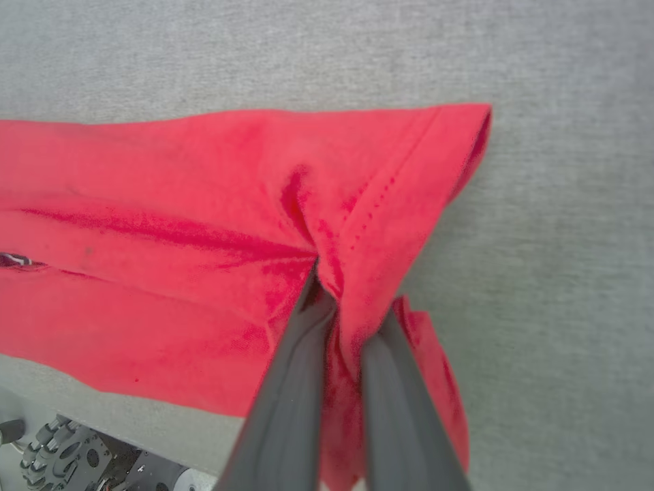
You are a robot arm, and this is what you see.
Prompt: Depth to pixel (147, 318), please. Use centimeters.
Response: 17cm

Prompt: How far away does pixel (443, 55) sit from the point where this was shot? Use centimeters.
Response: 12cm

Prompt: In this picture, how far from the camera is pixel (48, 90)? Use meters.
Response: 0.20m

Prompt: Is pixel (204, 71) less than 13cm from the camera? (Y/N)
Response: N

